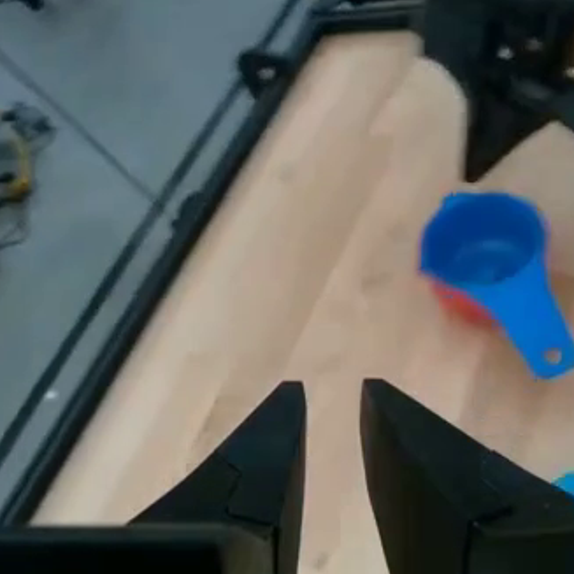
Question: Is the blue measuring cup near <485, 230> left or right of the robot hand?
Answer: right

